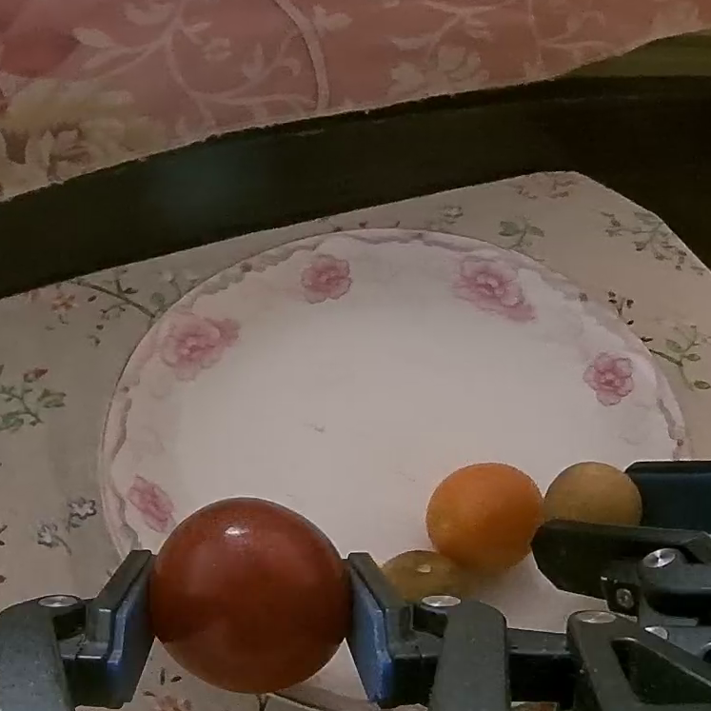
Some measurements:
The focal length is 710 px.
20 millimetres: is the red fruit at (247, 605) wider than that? yes
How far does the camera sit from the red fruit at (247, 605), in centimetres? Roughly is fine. Looks like 12 centimetres.
